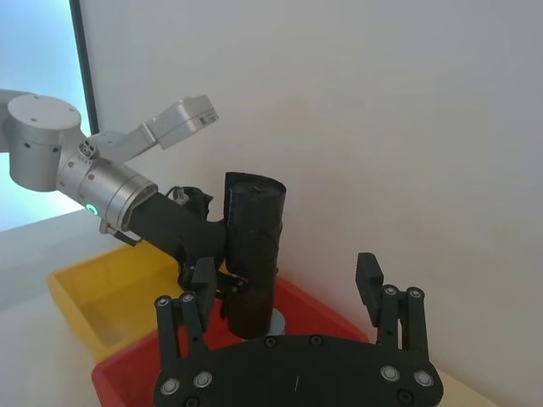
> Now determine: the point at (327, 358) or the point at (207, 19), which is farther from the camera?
point at (207, 19)
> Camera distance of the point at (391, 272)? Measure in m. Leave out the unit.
0.377
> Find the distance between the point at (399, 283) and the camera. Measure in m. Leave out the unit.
0.374
